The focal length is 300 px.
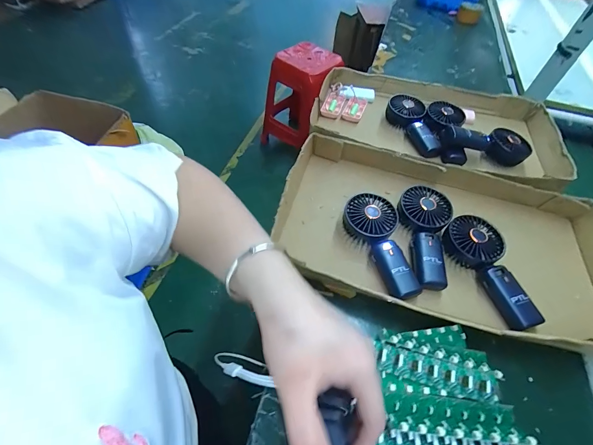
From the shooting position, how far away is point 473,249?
17.91 inches

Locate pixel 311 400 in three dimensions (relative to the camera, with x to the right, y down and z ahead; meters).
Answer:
(0.010, 0.116, 0.192)

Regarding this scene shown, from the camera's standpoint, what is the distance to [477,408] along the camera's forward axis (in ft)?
1.093

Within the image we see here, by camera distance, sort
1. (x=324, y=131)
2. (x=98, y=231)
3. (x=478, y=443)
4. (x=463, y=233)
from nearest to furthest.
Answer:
(x=98, y=231)
(x=478, y=443)
(x=463, y=233)
(x=324, y=131)

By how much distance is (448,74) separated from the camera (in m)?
0.878

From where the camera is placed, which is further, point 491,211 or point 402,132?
point 402,132

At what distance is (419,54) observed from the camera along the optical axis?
3.228 feet

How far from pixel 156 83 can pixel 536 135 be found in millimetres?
2058

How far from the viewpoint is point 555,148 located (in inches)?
24.22

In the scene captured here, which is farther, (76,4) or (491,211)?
(76,4)

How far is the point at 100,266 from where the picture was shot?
0.684 ft

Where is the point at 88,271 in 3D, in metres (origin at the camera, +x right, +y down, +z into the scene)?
(-0.138, 0.033, 0.197)

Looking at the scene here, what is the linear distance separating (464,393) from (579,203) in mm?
421

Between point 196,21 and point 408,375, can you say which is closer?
point 408,375

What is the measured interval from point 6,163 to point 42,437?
0.480ft

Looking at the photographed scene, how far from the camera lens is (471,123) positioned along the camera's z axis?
70.1cm

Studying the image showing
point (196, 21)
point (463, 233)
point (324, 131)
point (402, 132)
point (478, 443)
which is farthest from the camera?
point (196, 21)

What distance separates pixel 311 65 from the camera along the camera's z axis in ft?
4.660

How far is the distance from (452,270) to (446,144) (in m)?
0.276

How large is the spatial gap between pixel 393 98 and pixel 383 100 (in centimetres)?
6.0

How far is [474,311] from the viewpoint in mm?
431

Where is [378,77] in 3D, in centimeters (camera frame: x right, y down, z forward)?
(21.5, -38.0, 77.9)

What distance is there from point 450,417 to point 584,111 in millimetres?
840
